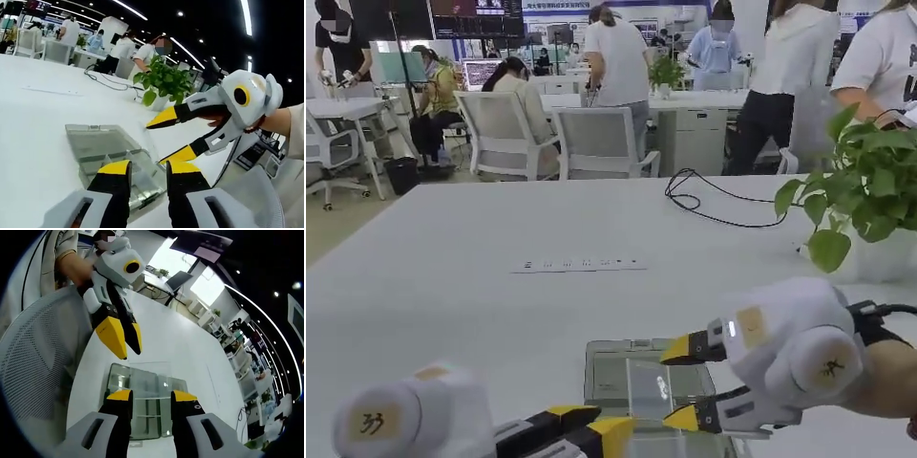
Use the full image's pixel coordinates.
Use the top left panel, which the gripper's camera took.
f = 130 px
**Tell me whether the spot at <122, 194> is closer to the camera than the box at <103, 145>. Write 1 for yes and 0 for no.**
1

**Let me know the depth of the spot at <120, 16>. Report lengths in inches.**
172.1

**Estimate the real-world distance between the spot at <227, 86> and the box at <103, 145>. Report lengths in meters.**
0.271

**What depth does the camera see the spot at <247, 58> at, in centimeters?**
340.6

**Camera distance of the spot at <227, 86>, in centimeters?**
15.4

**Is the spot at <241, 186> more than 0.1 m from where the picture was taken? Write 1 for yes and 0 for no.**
1

